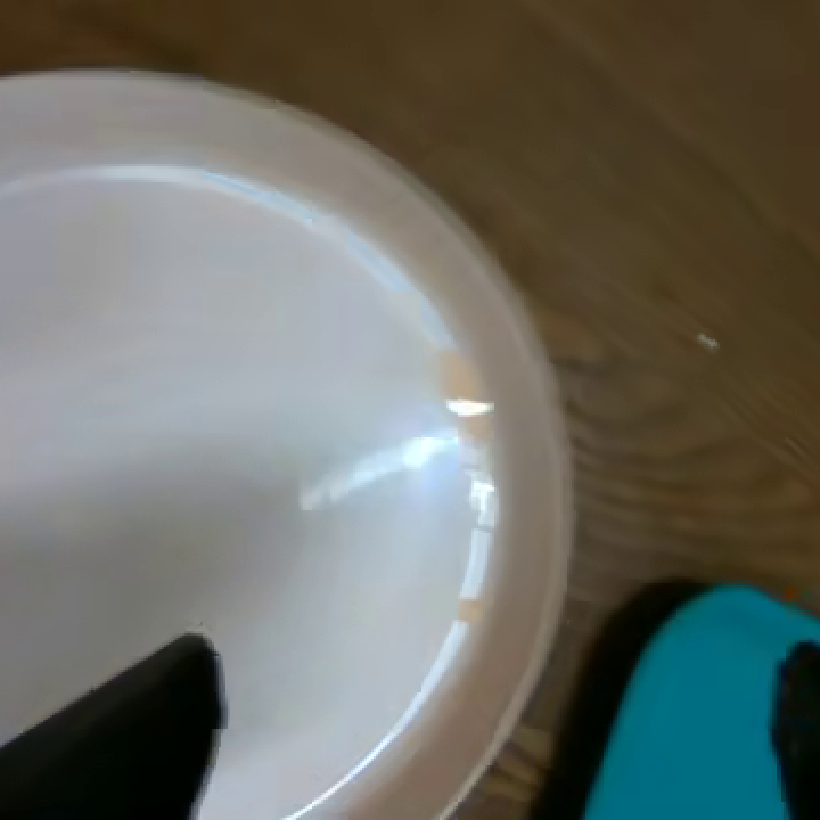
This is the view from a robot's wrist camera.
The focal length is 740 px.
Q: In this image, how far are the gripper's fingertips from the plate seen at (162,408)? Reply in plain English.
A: I'd put it at 115mm.
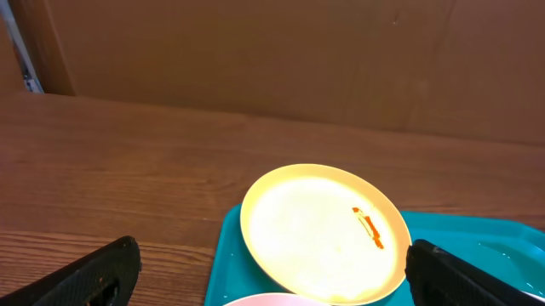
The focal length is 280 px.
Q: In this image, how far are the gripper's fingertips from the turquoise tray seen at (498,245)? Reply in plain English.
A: I'd put it at 380mm.
